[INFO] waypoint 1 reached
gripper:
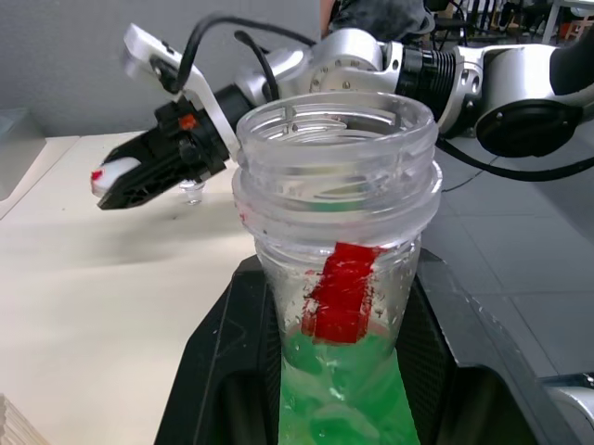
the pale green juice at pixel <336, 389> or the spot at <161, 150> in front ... pale green juice at pixel <336, 389>
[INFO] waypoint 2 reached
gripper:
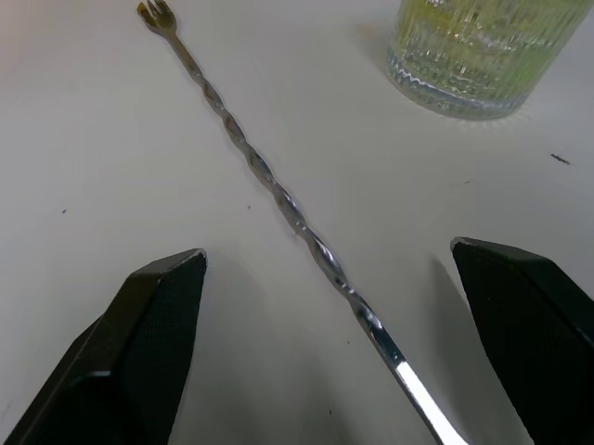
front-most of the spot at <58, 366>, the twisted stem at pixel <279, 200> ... spot at <58, 366>
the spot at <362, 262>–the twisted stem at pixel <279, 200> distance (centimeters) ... 3.3
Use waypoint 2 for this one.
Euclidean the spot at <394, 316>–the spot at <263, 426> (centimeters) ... 4.3
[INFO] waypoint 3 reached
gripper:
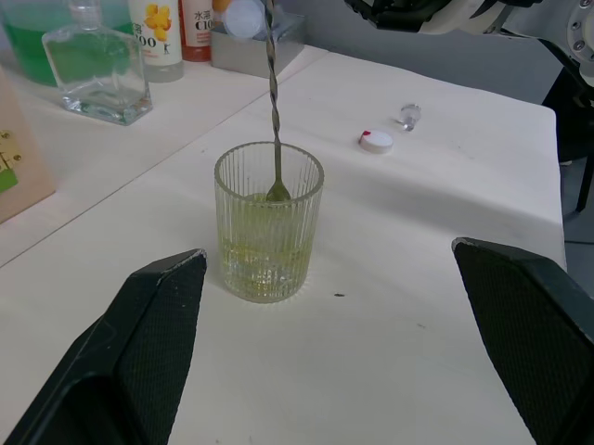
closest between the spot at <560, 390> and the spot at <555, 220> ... spot at <560, 390>
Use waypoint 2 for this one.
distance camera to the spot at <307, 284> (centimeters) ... 10.2
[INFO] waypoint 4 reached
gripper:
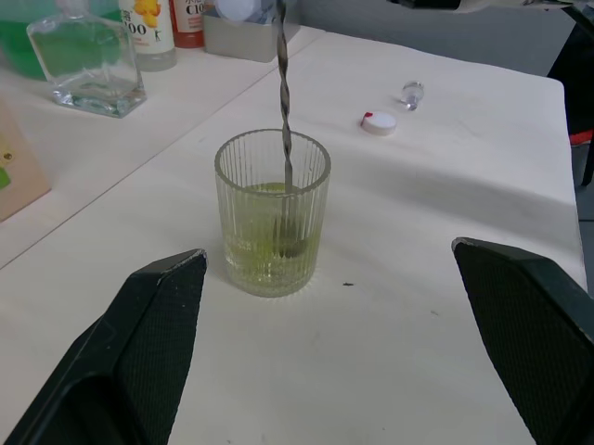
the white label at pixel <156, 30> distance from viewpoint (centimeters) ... 46.5
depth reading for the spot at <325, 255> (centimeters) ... 28.4
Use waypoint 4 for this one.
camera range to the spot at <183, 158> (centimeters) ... 36.7
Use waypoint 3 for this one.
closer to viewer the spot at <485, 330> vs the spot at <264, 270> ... spot at <485, 330>
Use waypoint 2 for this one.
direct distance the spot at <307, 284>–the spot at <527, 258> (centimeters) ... 5.3
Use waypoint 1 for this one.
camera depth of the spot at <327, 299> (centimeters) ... 6.4
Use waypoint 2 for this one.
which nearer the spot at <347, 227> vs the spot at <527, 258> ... spot at <527, 258>
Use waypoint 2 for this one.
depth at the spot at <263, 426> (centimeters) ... 8.0
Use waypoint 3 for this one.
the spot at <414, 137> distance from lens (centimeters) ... 46.8
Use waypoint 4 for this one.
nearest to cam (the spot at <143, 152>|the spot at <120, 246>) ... spot at <120, 246>
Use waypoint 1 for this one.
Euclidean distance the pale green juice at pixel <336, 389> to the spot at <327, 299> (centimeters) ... 2.5
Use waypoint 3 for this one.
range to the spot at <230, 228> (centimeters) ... 22.6
